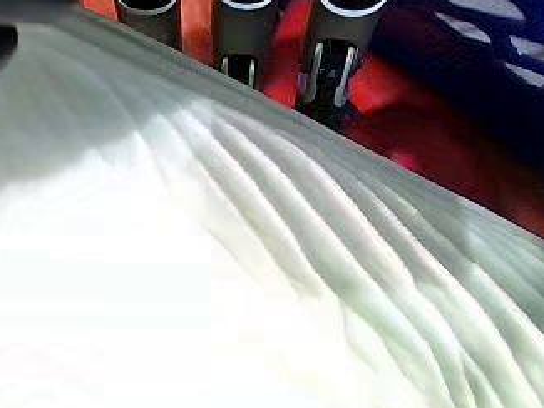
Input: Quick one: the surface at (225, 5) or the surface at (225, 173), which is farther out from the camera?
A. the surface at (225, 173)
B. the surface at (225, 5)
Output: B.
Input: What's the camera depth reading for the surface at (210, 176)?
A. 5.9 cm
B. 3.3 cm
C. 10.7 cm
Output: C.
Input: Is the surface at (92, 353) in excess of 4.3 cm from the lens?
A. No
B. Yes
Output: B.
